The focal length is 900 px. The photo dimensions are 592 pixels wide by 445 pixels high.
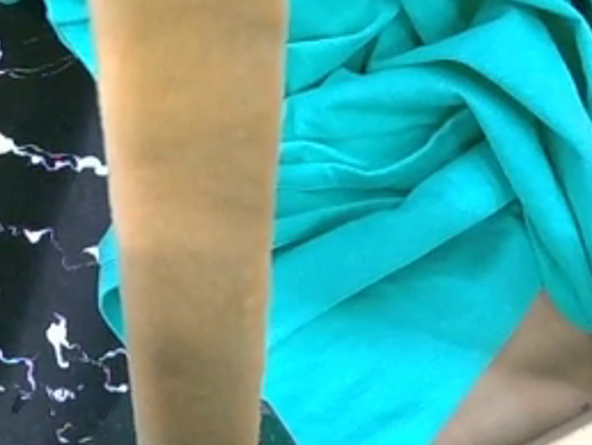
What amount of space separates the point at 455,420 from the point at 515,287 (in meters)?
0.060

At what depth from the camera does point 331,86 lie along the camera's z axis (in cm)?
31.7

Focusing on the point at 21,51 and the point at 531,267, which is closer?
the point at 531,267

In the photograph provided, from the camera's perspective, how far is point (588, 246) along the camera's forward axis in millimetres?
299

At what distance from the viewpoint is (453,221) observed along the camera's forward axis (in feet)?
1.016

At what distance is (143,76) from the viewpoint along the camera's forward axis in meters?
0.062

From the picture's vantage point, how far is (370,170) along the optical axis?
32.1 centimetres

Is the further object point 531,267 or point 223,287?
point 531,267

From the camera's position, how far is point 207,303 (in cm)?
7.7

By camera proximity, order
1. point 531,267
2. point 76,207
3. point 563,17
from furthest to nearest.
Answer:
point 76,207, point 531,267, point 563,17

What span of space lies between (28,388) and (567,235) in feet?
0.775

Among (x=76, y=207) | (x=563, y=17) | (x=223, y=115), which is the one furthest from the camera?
(x=76, y=207)

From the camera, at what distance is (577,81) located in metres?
0.300

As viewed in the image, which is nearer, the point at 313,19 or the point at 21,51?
the point at 313,19

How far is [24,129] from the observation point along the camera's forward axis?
1.343 ft

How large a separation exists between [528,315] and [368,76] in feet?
0.360

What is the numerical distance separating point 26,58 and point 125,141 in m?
0.374

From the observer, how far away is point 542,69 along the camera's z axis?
0.948 ft

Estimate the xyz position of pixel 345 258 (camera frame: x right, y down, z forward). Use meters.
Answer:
(0.016, 0.012, 0.303)

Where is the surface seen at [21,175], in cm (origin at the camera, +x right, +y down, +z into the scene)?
(-12.6, -2.1, 40.6)

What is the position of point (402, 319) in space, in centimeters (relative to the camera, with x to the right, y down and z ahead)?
(3.6, 3.3, 30.5)

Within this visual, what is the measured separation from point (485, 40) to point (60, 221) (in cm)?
20.4

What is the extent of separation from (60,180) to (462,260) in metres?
0.188
